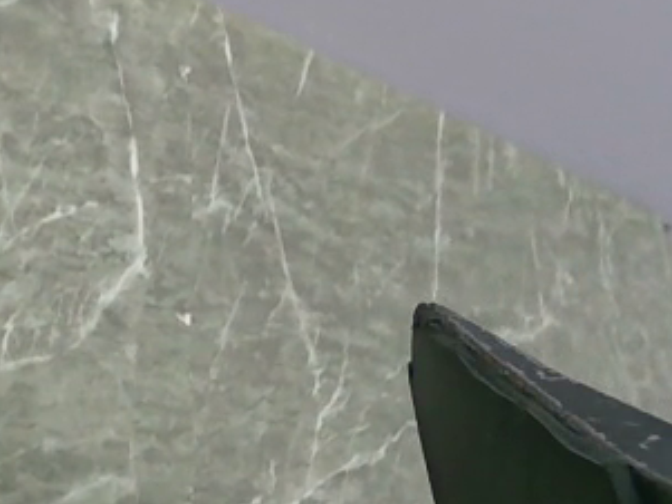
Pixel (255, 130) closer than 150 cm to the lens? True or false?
true
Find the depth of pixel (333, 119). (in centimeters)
I'd estimate 70.5 cm.
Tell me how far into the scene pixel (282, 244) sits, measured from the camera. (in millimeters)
593 mm, roughly.
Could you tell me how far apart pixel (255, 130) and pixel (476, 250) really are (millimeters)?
The distance is about 220 mm.
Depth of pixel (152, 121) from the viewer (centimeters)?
57.0 cm or so.
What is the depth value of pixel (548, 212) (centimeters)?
Approximately 84.9 cm.
